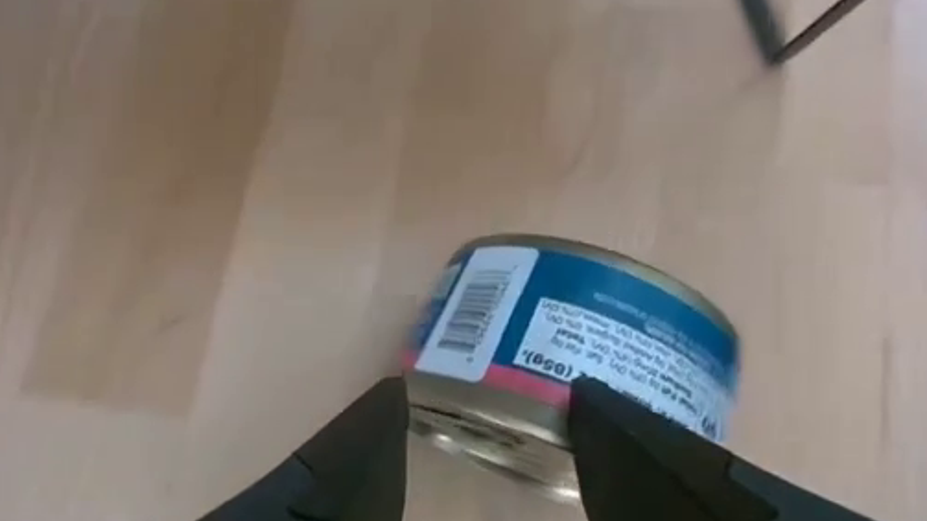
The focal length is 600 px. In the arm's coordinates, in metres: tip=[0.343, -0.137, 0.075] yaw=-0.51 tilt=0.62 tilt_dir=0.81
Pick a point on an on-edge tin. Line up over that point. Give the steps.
On-edge tin: at (579, 359)
Going straight down, the gripper lands at: (491, 406)
Gap right in the image ≈ 0.016 m
Gap up in the image ≈ 0.009 m
Image right, in the arm's axes = (cos(yaw), sin(yaw)) = (cos(-0.51), sin(-0.51)) = (0.873, -0.488)
Image up, in the arm's axes = (-sin(yaw), cos(yaw)) = (0.488, 0.873)
Move = gap right · image right + gap up · image up = 0.016 · (0.873, -0.488) + 0.009 · (0.488, 0.873) = (0.018, 0.000) m
New position = tip + move = (0.343, -0.137) + (0.018, 0.000) = (0.361, -0.137) m
Distance to move = √(0.018² + 0.000²) = 0.018 m
Lined up before moving (within 0.02 m)? 0.018 < 0.02, so yes
